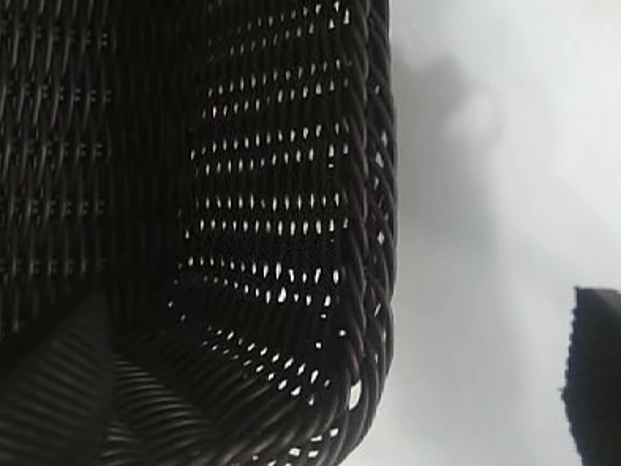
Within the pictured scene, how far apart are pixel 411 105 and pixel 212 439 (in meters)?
0.25

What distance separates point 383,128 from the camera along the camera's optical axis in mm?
272

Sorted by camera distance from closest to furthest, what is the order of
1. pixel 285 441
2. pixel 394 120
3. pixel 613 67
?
pixel 285 441, pixel 394 120, pixel 613 67

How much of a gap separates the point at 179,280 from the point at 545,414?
9.39 inches

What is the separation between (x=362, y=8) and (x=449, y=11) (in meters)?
0.20

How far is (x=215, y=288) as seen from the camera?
322mm

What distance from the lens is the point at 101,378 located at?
0.12 meters

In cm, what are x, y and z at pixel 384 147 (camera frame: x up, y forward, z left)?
(2.9, 27.1, -2.5)

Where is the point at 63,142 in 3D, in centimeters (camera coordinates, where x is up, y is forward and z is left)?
(3.5, 32.0, 9.6)

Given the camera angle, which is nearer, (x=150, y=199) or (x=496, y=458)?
(x=150, y=199)

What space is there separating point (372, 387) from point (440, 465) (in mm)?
190

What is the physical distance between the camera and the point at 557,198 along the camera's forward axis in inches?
19.21

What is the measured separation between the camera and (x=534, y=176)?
480mm

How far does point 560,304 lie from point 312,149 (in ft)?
0.83

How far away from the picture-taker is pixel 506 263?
0.46 meters

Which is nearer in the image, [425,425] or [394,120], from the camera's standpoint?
[394,120]

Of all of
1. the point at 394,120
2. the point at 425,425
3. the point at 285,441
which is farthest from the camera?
the point at 425,425

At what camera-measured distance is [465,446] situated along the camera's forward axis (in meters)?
0.43

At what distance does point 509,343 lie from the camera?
1.500 feet

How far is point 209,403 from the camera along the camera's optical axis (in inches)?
10.44

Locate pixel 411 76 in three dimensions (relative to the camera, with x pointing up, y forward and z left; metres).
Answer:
(0.086, 0.439, -0.055)

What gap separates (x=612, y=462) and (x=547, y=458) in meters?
0.38
